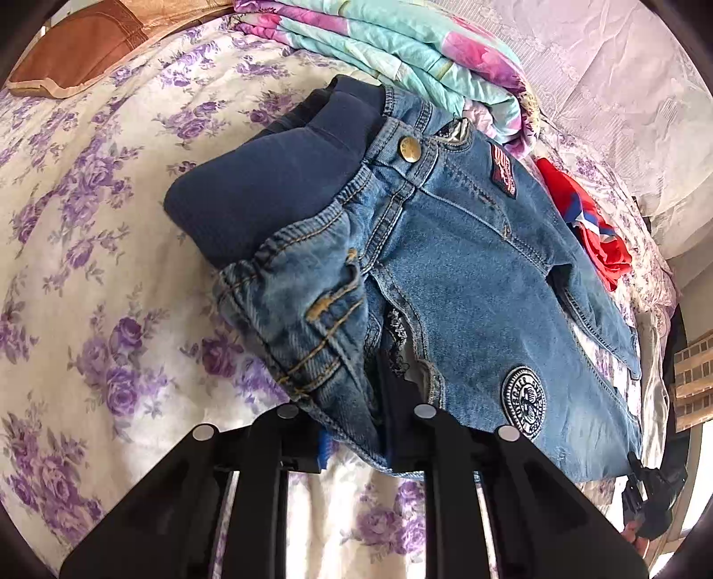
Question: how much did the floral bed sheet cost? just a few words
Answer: can't tell from the photo

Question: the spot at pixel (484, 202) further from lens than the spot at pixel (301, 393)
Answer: yep

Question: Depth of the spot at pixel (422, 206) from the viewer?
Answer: About 15.6 cm.

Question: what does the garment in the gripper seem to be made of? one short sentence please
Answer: it seems to be made of blue denim.

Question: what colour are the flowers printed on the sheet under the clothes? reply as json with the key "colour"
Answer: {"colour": "purple"}

